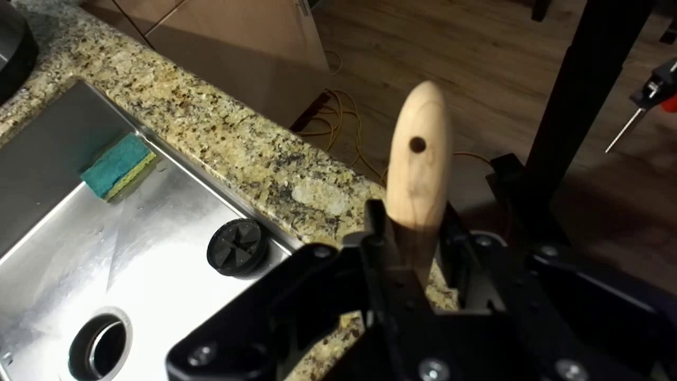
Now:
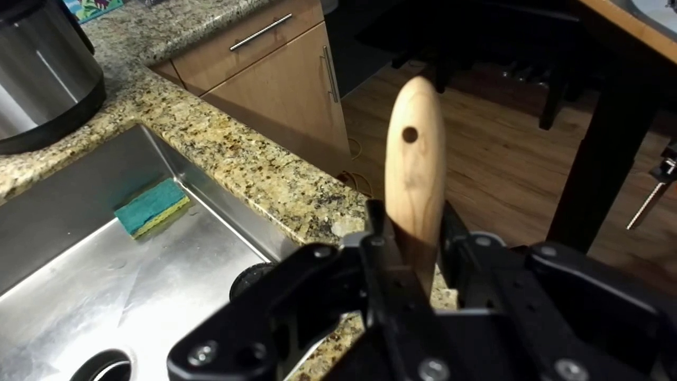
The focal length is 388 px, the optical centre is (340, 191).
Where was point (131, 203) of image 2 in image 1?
[96, 164]
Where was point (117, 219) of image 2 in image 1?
[85, 183]
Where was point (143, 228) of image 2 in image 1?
[113, 190]
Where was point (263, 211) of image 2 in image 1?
[221, 178]
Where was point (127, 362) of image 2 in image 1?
[121, 323]
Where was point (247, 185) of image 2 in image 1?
[202, 149]
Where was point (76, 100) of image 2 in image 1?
[5, 59]
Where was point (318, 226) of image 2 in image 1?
[278, 192]
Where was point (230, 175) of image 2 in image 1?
[183, 138]
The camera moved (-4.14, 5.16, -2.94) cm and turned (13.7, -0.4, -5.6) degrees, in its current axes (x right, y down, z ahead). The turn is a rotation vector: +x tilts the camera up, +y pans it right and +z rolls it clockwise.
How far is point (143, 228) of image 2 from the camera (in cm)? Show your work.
Match in image 1: (113, 190)
Lens distortion: small
Without the rotation = (113, 190) rotated by (-13.7, 0.4, 5.6) degrees = (108, 261)
Shift in x = 108 − 143 = -35 px
Pixels from centre = 108 − 340 = -232 px
Depth = (focal length × move right − pixels from centre × move ahead) ÷ shift = (388 × (-4.14) − (-232) × (-2.94)) ÷ (-35) = (-1606.32 − 682.08) ÷ (-35) = -2288.4 ÷ (-35) = 65.4 cm
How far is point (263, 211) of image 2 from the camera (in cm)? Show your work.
Match in image 1: (221, 178)
Lens distortion: small
Without the rotation = (221, 178) rotated by (-13.7, 0.4, 5.6) degrees = (219, 260)
Shift in y = 260 − 211 = 49 px
Pixels from centre = 260 − 191 = 69 px
Depth = (focal length × move down − pixels from centre × move ahead) ÷ shift = (388 × 5.16 − 69 × (-2.94)) ÷ 49 = (2002.08 − (-202.86)) ÷ 49 = 2204.94 ÷ 49 = 45.0 cm
